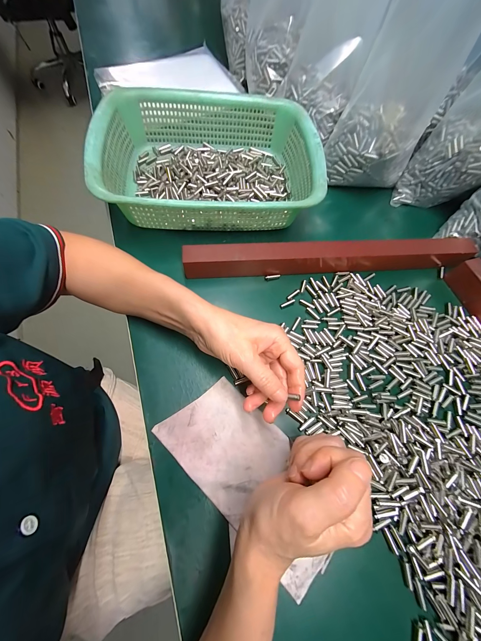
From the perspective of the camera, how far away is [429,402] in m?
0.270

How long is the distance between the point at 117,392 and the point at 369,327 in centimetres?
41.0

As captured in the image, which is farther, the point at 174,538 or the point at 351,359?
the point at 351,359

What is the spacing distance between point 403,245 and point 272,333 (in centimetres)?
24.1

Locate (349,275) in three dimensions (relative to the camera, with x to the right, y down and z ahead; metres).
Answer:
(0.155, -0.064, 0.332)

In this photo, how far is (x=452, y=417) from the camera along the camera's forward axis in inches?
10.42

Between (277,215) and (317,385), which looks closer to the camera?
(317,385)

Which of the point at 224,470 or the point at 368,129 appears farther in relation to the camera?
the point at 368,129

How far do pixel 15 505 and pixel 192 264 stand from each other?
24.4 centimetres

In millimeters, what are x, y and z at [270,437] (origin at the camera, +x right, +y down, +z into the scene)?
(32, 124, 249)

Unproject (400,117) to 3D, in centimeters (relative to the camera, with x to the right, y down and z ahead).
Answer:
(24.3, -30.9, 35.5)

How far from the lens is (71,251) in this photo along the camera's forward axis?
0.260 meters

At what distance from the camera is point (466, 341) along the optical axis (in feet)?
0.989

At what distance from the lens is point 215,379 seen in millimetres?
267

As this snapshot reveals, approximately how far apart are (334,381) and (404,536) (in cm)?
14.7

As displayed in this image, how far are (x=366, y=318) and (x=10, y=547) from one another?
367 mm

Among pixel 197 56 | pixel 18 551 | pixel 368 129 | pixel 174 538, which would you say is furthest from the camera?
pixel 197 56

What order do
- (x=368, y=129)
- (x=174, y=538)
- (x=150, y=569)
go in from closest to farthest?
(x=174, y=538)
(x=150, y=569)
(x=368, y=129)

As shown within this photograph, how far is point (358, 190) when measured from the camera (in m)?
0.420

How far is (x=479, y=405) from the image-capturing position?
272 millimetres

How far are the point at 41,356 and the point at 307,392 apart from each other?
269 mm

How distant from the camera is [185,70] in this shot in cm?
47.9

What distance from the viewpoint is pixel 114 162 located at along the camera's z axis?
12.73 inches
